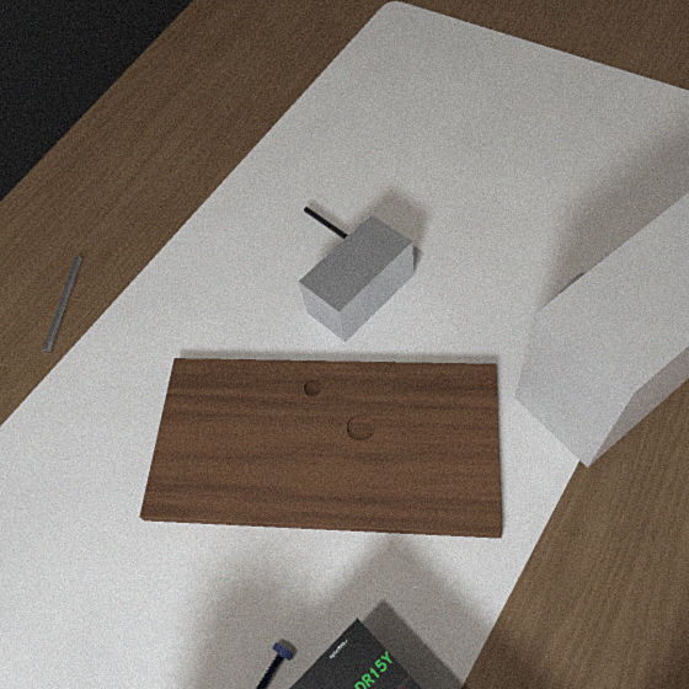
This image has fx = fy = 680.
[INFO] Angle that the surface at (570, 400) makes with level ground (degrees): 90
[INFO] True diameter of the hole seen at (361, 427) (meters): 0.02
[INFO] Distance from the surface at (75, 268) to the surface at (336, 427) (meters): 0.25
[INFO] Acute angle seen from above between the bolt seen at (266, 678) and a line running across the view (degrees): 58
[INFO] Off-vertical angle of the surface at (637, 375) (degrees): 90
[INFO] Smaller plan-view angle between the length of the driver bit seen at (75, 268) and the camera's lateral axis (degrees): 84
